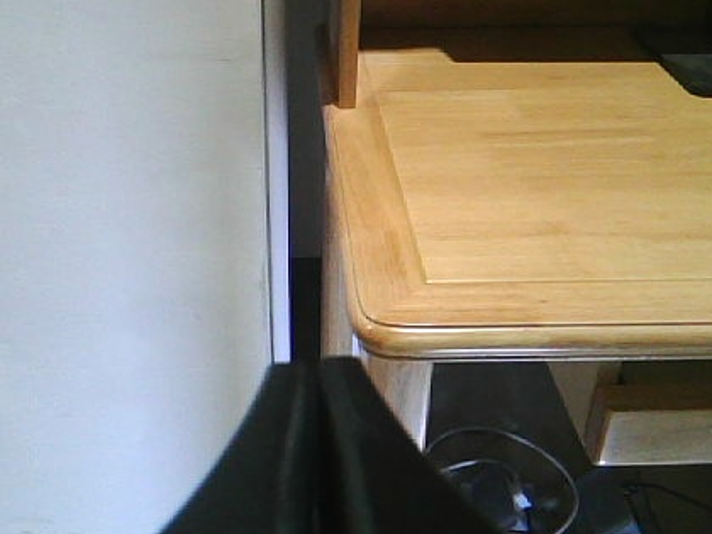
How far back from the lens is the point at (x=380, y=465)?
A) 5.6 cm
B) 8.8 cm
B
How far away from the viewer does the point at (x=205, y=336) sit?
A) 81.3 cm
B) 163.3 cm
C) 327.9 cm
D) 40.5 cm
A
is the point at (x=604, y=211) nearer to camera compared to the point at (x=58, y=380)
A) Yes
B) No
A
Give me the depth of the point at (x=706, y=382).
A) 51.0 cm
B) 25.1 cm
A
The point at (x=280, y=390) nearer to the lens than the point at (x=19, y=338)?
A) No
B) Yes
B
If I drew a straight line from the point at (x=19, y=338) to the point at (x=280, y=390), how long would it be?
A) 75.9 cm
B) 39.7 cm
A
